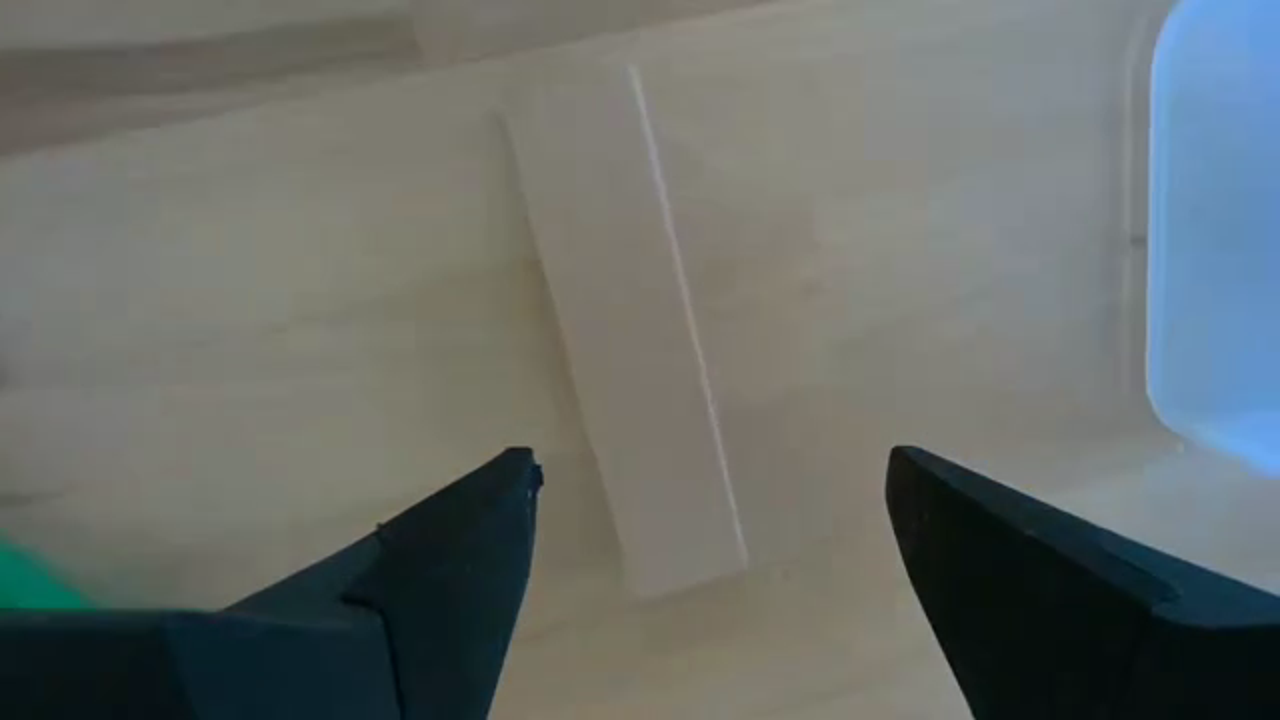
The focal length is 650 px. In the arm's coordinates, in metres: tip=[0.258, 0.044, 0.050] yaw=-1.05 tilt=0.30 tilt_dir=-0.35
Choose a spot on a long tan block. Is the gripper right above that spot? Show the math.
Long tan block: pixel (625, 329)
Spot straight below the gripper: (635, 407)
Gap right in the picture ≈ -0.002 m
Gap up in the picture ≈ 0.020 m
Picture right, in the arm's axes = (cos(yaw), sin(yaw)) = (cos(-1.05), sin(-1.05)) = (0.498, -0.867)
Picture up, in the arm's axes = (-sin(yaw), cos(yaw)) = (0.867, 0.498)
Move = gap right × picture right + gap up × picture up = -0.002 × (0.498, -0.867) + 0.020 × (0.867, 0.498) = (0.016, 0.012) m
Target = tip + move = (0.258, 0.044) + (0.016, 0.012) = (0.274, 0.056) m
Distance to move = √(0.016² + 0.012²) = 0.02000 m
Lined up (within 0.02 m)? 0.02000 ≥ 0.02, so no
